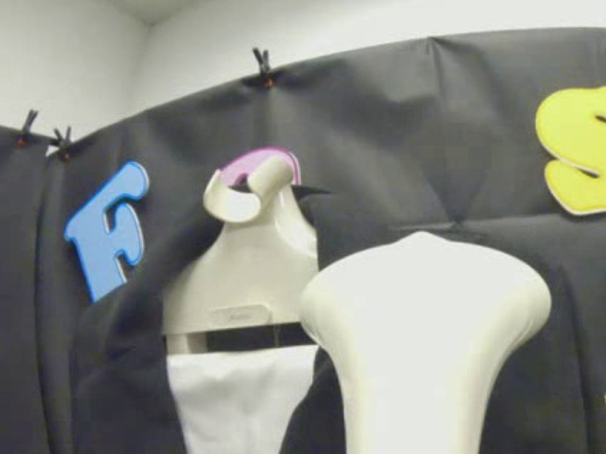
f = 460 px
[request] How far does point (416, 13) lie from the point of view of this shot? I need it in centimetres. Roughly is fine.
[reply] Point (416, 13) is at a depth of 91 centimeters.
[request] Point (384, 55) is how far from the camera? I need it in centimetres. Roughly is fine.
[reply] The depth of point (384, 55) is 82 centimeters.
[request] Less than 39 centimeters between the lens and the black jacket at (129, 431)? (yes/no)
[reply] Yes.
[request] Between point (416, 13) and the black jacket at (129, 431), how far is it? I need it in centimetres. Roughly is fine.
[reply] The segment joining the black jacket at (129, 431) and point (416, 13) has a length of 102 centimeters.
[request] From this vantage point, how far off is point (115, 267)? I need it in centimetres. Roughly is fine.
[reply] The distance between the lens and point (115, 267) is 88 centimeters.
